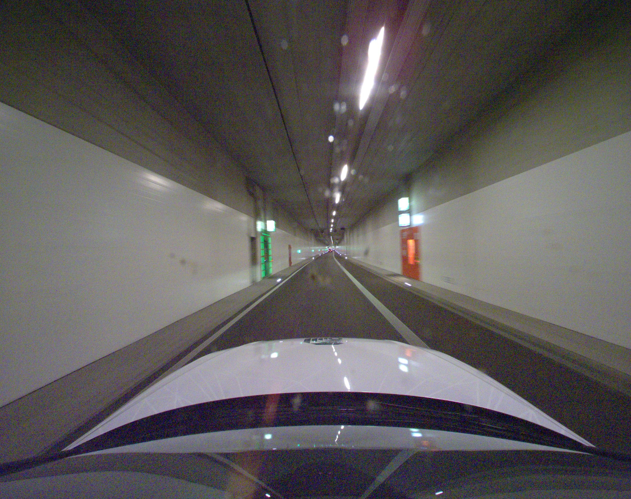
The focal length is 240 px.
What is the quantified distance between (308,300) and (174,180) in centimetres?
461

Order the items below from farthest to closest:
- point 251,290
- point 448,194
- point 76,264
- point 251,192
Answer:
1. point 251,192
2. point 251,290
3. point 448,194
4. point 76,264

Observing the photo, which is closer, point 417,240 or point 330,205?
point 417,240

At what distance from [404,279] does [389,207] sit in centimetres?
558

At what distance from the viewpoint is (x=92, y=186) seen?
129 inches

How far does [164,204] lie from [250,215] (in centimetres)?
574

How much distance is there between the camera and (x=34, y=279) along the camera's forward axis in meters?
2.62

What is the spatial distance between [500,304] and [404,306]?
2.24 m

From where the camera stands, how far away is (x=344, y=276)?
13732 mm

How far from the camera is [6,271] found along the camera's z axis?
238 centimetres

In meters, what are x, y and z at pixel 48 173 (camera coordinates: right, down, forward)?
(-3.19, -0.87, 2.78)

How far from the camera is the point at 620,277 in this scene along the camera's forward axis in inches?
135

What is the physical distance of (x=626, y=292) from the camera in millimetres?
3366

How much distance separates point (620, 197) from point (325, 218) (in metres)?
23.4

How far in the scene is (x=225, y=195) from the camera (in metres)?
7.90

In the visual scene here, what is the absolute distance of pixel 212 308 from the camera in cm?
634

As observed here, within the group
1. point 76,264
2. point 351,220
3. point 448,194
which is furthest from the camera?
point 351,220

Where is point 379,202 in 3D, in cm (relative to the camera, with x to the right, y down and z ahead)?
(450, -338, 1775)

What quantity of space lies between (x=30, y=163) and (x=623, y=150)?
24.7 feet

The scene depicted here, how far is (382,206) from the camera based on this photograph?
56.4ft

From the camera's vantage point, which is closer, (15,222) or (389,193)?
(15,222)

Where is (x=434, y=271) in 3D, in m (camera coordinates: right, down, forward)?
(4.49, 0.89, 9.26)
